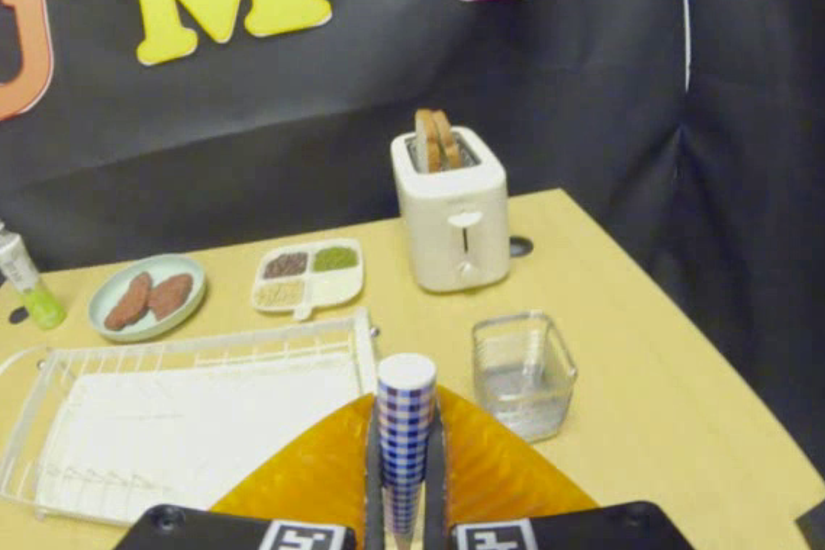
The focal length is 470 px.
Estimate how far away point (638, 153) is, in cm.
90.3
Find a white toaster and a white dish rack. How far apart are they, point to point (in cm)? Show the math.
White toaster: pixel (455, 203), depth ≈ 51.2 cm
White dish rack: pixel (158, 417), depth ≈ 39.3 cm
Offset across the image ≈ 40.6 cm
Depth offset = 51.2 - 39.3 = 11.9 cm
Straight-line distance = √(offset across the image² + depth offset²) = √(40.6² + 11.9²) = 42.3 cm
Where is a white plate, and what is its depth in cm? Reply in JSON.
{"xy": [166, 264], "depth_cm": 67.6}
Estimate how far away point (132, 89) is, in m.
0.666
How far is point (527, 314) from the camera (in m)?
0.371
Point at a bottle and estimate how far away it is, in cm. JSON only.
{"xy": [10, 257], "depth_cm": 47.8}
